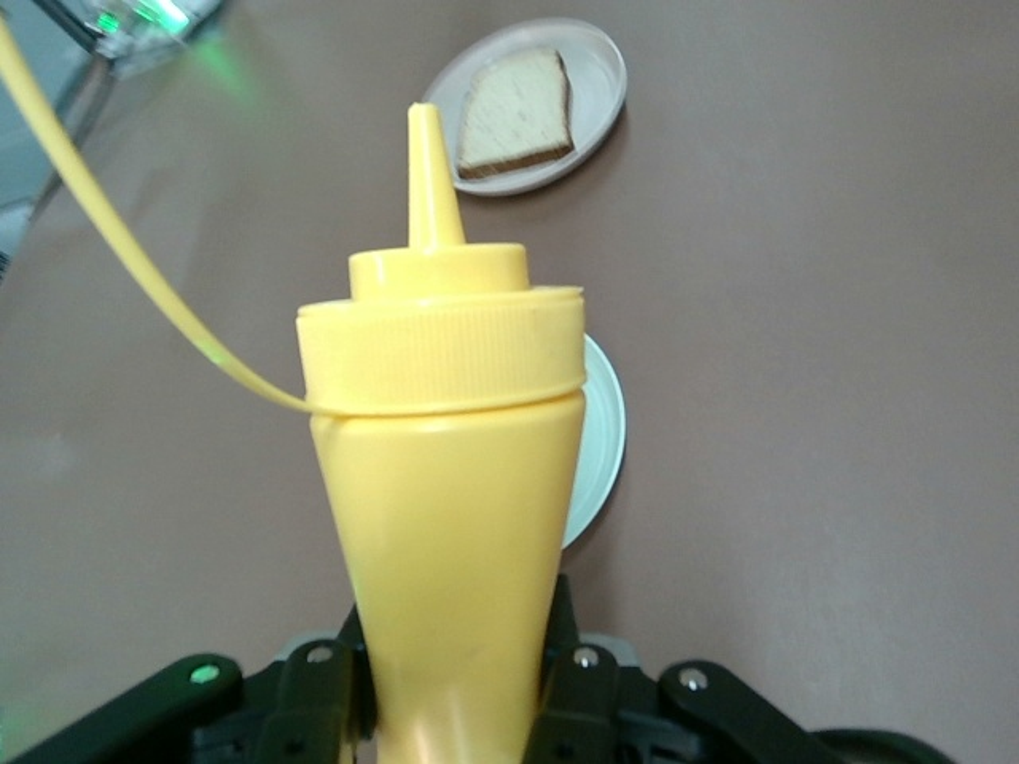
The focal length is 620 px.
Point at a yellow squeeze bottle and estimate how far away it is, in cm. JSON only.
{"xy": [448, 362], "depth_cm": 8.8}
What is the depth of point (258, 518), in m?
0.488
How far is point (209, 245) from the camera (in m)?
0.662
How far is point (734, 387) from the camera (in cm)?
40.1
